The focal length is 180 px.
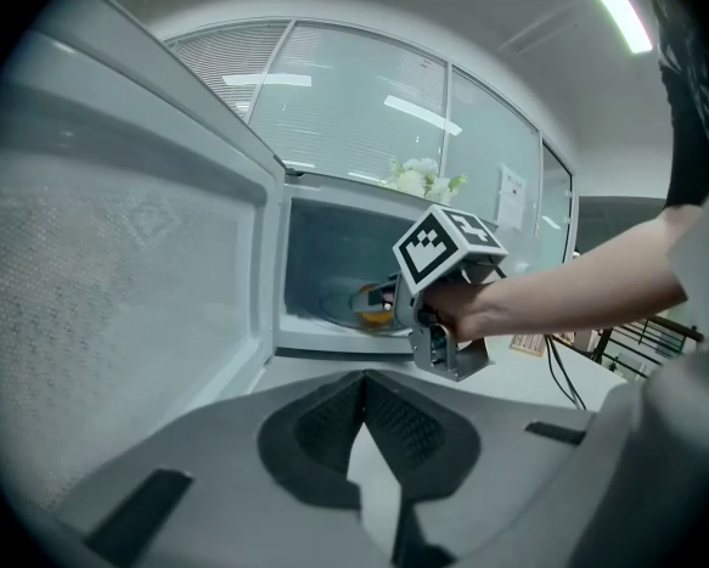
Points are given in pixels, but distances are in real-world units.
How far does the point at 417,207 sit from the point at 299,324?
240 millimetres

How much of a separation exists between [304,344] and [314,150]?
90.6cm

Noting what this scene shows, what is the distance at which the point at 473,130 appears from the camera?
85.9cm

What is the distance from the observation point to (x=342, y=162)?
0.80 m

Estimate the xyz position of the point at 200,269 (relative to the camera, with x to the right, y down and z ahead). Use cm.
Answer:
(-10.3, -1.0, 10.2)

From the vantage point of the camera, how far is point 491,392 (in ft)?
0.71

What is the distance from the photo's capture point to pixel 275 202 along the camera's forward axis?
176 millimetres

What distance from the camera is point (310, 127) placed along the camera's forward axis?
0.73 m

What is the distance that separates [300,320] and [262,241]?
154mm

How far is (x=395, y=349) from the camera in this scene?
11.00 inches

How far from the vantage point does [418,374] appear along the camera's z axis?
0.844 feet

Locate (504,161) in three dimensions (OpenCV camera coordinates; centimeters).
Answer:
(108.1, -89.9, 94.8)

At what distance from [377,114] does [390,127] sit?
9.8 cm

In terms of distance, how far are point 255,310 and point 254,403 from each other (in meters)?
0.14

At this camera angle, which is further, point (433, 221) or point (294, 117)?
point (294, 117)

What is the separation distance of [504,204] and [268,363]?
5.193 feet

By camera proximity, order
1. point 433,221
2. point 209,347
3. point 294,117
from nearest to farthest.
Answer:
1. point 209,347
2. point 433,221
3. point 294,117

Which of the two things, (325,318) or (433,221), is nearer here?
(433,221)

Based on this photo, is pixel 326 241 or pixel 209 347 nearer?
pixel 209 347

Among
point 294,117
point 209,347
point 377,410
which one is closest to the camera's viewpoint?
point 377,410

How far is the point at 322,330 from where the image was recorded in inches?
10.54

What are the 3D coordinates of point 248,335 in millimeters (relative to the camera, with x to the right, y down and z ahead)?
(-115, 56, 182)

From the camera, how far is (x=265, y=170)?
0.14m
